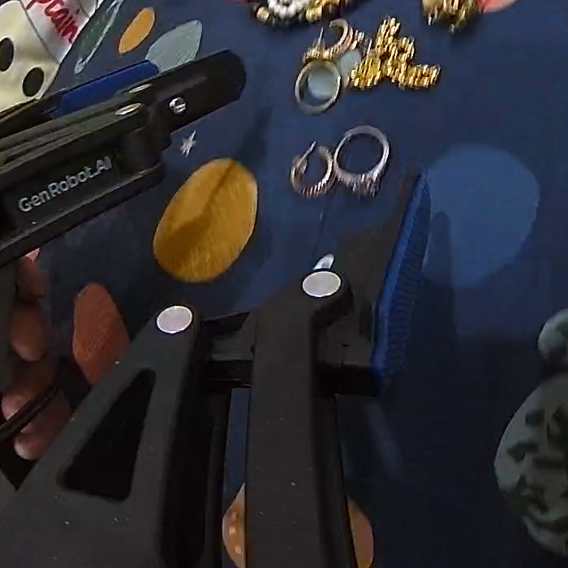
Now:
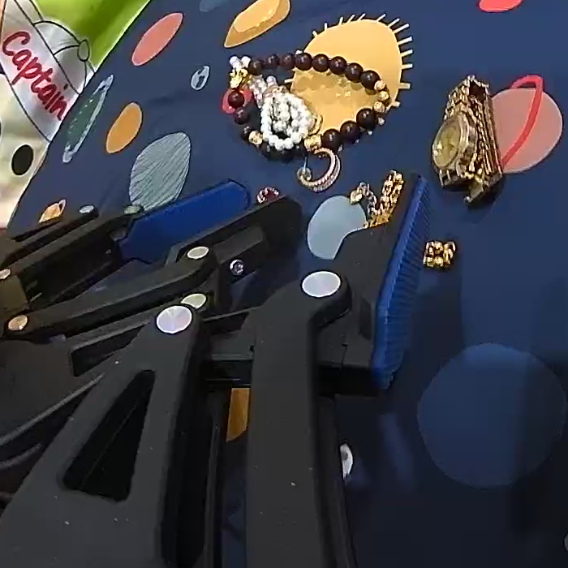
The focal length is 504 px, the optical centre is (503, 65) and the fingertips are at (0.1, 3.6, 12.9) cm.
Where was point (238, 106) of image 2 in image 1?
out of view
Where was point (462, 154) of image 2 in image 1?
out of view
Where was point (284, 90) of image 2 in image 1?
out of view
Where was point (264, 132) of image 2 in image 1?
[271, 5]
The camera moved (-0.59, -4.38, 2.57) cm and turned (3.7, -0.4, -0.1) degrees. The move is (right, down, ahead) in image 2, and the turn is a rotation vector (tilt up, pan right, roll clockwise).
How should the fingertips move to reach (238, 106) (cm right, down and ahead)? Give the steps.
In image 1: out of view, so can't triangulate
Estimated depth ≈ 20.3 cm
Right of the camera ≈ -11.8 cm
Down from the camera ≈ 1.8 cm
From the fingertips = (right, down, depth) − fingertips = (-11.8, 1.8, 20.3) − (0.1, 3.6, 12.9) = (-11.9, -1.8, 7.4) cm
Would closing now pinch that exact spot? no
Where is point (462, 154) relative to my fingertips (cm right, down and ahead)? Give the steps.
In image 1: out of view, so can't triangulate
Estimated depth ≈ 16.0 cm
Right of the camera = (x − centre x) × depth ÷ focal length = (462 − 503) × 16.0 ÷ 504 = -1.3 cm
Down from the camera = (y − centre y) × depth ÷ focal length = (154 − 65) × 16.0 ÷ 504 = 2.8 cm
From the fingertips = (right, down, depth) − fingertips = (-1.3, 2.8, 16.0) − (0.1, 3.6, 12.9) = (-1.4, -0.8, 3.1) cm
Would closing now pinch that exact spot? no
